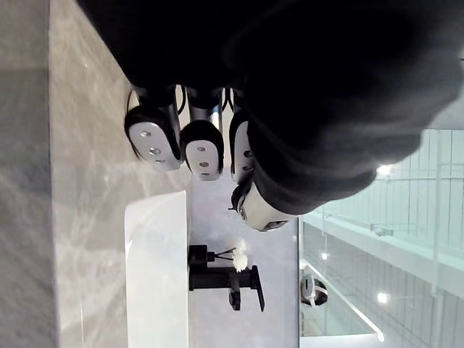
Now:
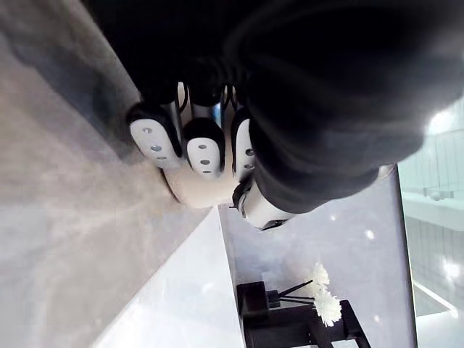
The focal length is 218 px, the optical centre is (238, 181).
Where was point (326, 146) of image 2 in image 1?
on the gripper
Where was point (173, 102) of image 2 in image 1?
on the gripper
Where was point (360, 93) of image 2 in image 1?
on the gripper
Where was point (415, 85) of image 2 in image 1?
on the gripper
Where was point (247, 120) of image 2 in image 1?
on the gripper
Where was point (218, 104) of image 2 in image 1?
on the gripper
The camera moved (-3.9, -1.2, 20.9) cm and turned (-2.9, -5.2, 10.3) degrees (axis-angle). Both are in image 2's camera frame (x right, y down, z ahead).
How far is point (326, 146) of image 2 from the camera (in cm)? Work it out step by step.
Match in image 1: it moves with the camera, so can't triangulate
Depth by eye ~ 5.1 cm
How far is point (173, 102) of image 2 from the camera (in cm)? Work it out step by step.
Match in image 1: it moves with the camera, so can't triangulate
Depth by eye ~ 9.6 cm
